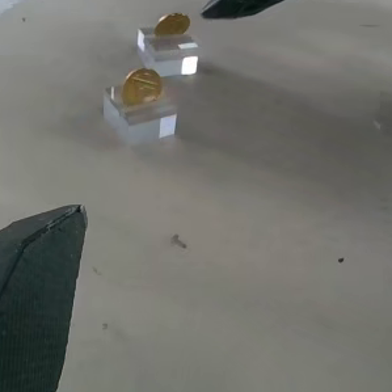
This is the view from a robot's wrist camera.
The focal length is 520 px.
Input: How wide is the coins located at (143, 83), for grasping purposes?
Output: 0.8 in.
